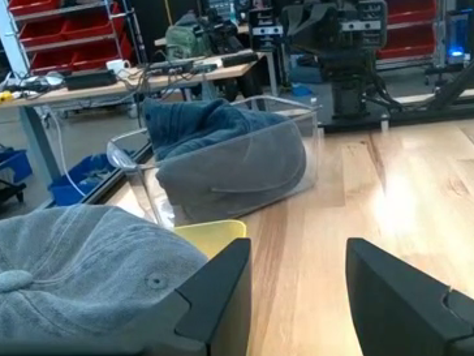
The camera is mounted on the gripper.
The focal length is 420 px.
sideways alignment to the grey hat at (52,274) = left by 117 millimeters
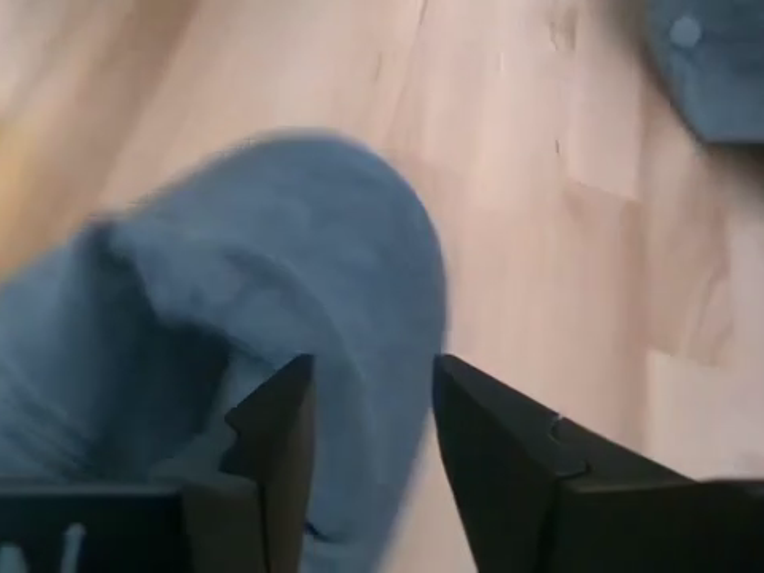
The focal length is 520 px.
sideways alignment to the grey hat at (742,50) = right by 211 millimeters
